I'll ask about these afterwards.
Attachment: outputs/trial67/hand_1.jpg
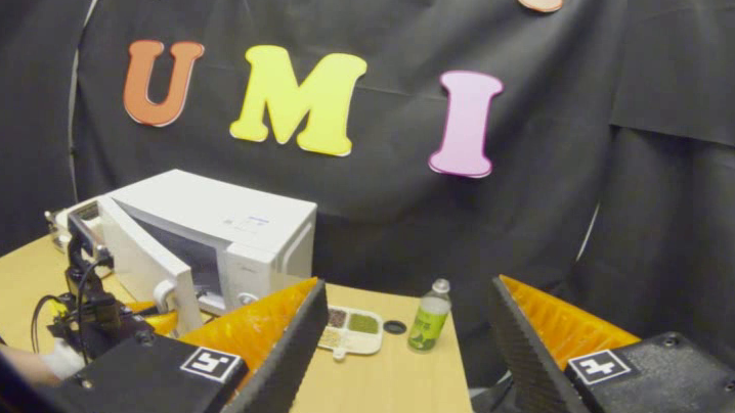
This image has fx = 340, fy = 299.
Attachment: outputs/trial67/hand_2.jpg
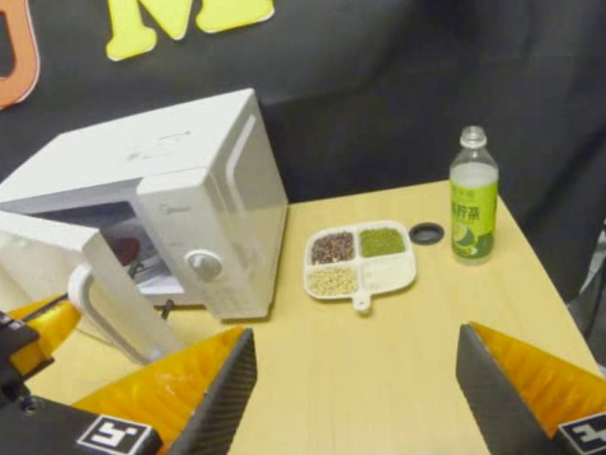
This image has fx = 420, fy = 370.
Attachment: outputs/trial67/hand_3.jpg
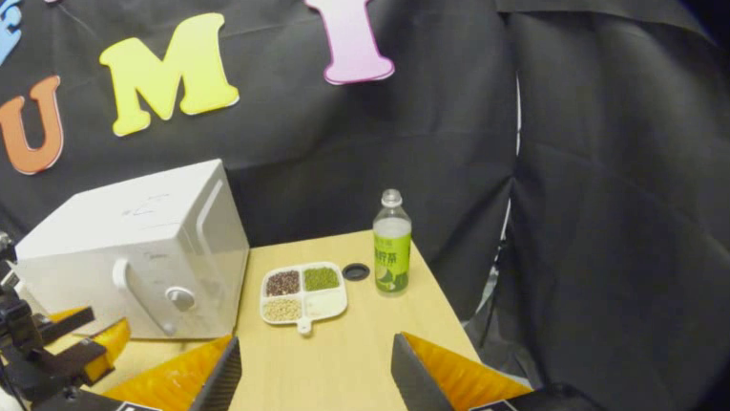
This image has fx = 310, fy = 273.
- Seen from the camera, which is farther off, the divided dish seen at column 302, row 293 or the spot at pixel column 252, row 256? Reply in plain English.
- The spot at pixel column 252, row 256 is farther.
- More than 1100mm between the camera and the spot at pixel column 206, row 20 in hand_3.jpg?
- no
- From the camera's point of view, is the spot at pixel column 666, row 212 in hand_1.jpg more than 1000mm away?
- no
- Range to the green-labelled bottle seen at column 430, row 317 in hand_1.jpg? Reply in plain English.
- Looks like 580mm.
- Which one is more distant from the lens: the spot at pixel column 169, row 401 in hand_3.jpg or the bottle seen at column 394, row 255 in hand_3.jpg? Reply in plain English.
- That's the bottle seen at column 394, row 255 in hand_3.jpg.
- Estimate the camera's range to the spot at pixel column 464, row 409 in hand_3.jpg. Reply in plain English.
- Looks like 75mm.
